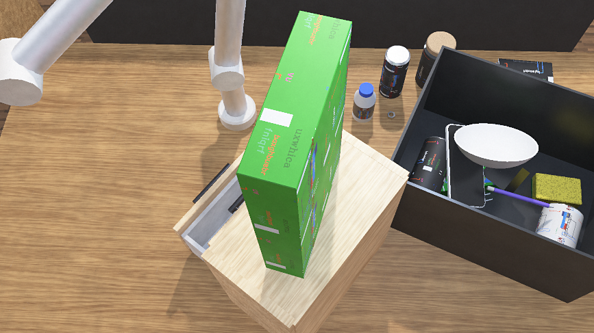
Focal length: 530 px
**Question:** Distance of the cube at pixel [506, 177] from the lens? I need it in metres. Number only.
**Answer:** 1.004

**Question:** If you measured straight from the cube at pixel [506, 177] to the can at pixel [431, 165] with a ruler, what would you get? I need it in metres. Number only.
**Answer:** 0.141

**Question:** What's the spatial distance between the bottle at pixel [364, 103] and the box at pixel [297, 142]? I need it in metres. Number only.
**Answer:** 0.682

